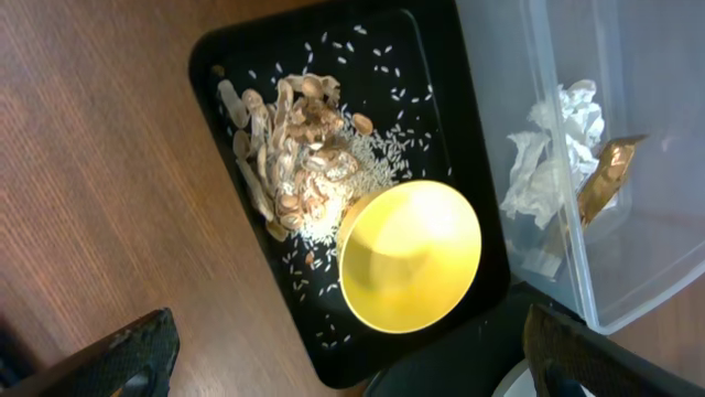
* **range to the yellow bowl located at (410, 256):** 0.31 metres
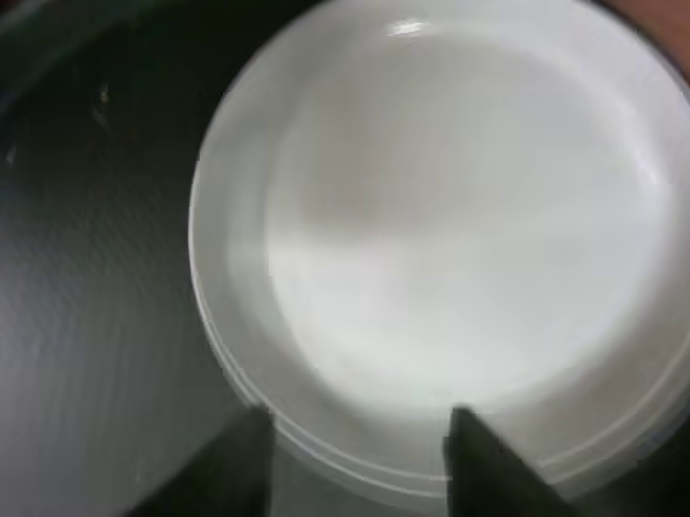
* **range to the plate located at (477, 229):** 0.18 metres
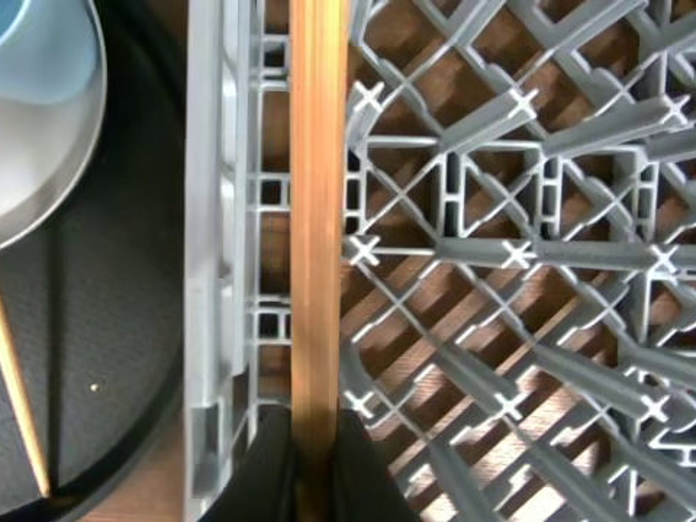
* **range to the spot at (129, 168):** 0.24 metres
